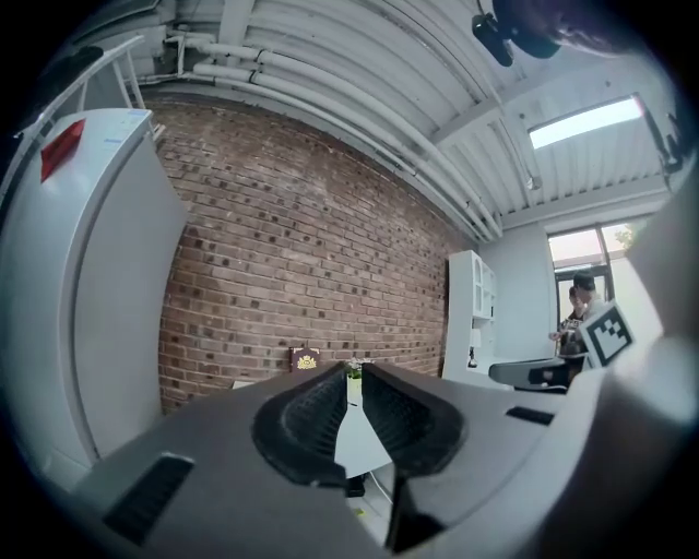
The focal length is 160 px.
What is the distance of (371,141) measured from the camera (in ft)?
3.565

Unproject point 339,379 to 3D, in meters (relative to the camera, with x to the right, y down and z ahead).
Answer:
(-0.007, 0.062, 0.092)

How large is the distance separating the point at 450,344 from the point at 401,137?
2001mm

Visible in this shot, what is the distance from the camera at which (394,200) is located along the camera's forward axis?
137.1 cm

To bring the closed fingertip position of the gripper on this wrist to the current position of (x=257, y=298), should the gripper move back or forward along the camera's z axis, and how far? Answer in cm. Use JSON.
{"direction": "forward", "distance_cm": 64.4}

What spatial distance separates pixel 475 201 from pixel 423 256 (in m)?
1.039

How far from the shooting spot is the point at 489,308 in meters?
1.640

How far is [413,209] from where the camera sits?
1.499 meters

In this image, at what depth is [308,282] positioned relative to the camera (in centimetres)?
90.1

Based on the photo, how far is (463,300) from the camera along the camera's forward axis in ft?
4.588

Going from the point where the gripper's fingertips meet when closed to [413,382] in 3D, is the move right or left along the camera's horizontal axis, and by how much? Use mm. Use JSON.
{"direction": "right", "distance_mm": 22}

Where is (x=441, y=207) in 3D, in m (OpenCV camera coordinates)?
(1.144, -0.894, 1.822)

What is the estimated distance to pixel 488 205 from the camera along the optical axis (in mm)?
1984

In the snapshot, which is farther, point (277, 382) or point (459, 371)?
point (459, 371)

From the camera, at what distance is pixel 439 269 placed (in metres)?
1.599

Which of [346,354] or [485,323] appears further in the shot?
[485,323]

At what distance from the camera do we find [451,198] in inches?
64.84

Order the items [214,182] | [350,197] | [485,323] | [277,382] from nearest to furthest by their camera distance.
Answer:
[277,382] < [214,182] < [350,197] < [485,323]

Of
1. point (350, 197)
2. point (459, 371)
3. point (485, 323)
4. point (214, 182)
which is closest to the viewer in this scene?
point (214, 182)

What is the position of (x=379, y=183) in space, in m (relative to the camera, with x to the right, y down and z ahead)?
(0.249, -0.826, 1.301)

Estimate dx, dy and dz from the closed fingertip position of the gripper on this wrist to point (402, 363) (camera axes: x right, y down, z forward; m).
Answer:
(0.400, 0.615, 1.076)

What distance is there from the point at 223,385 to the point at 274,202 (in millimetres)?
1014

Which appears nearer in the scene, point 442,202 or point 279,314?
point 279,314

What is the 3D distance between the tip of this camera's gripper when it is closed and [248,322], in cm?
80.9

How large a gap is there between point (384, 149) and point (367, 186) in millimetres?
378

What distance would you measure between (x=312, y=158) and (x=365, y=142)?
0.566 meters

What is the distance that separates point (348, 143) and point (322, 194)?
26.68 inches
